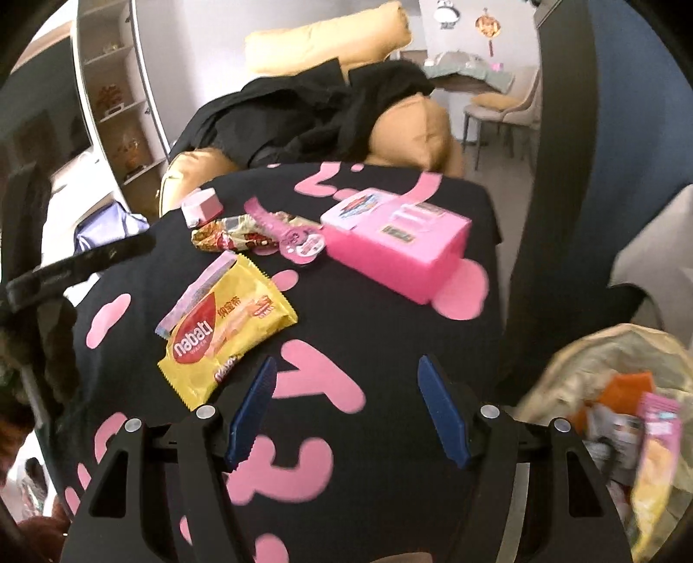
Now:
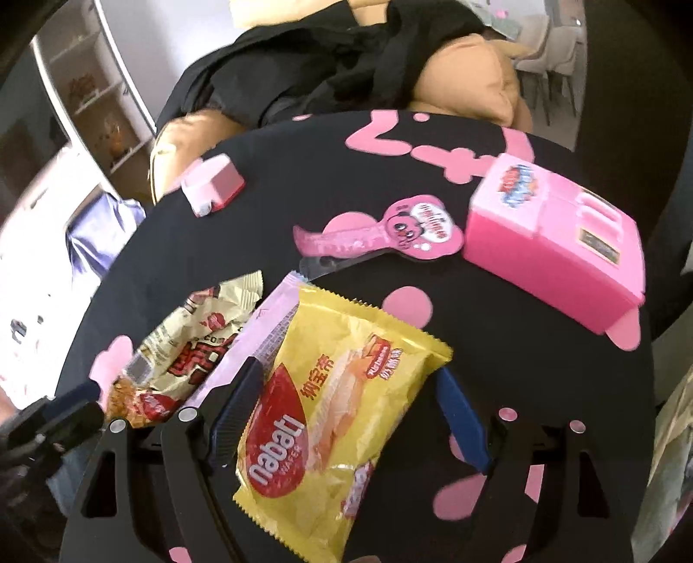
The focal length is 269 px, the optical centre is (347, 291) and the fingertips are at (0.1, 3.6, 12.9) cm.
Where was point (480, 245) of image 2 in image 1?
[332, 246]
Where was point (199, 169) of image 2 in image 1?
[194, 196]
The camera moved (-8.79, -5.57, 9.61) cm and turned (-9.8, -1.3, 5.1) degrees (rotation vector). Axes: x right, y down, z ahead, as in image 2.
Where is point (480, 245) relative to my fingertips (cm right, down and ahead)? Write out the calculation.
Same point in image 1: (332, 246)
Lens distortion: too large to triangulate
Estimated depth ~ 13.6 cm
Right of the camera ~ 7.5 cm
Down from the camera ~ -2.6 cm
From the fingertips = (right, down, depth) - fingertips = (7.5, -2.6, 13.6) - (0.1, 3.6, 12.9) = (7.4, -6.2, 0.7) cm
Between the fingers? no
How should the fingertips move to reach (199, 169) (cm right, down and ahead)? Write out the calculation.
Same point in image 1: (194, 196)
Lens distortion: too large to triangulate
Estimated depth ~ 23.6 cm
Right of the camera ~ -15.9 cm
Down from the camera ~ -13.2 cm
From the fingertips = (right, down, depth) - fingertips = (-15.9, -13.2, 23.6) - (0.1, 3.6, 12.9) = (-16.0, -16.8, 10.7) cm
Between the fingers? no
